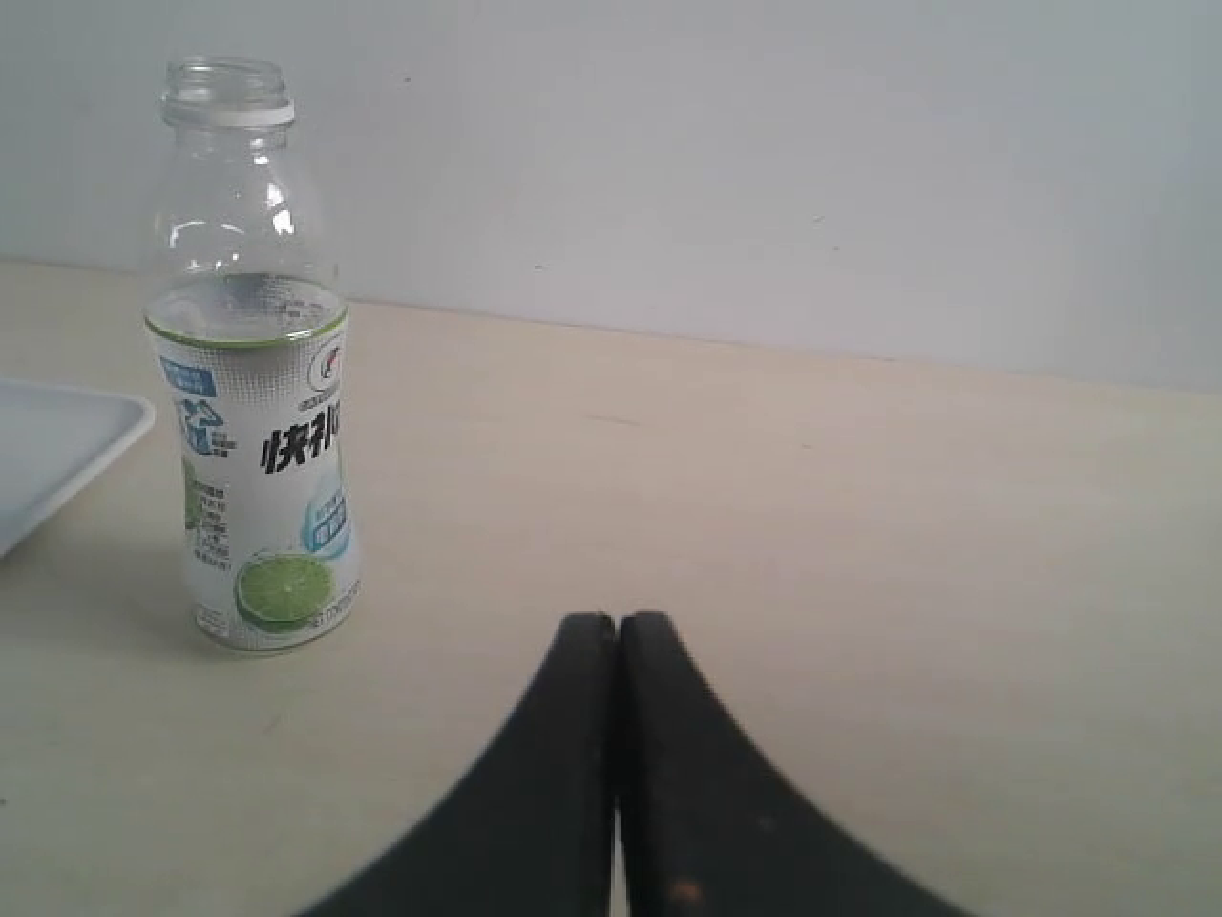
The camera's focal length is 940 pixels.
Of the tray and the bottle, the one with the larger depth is the tray.
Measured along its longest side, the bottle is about 8.8 inches.
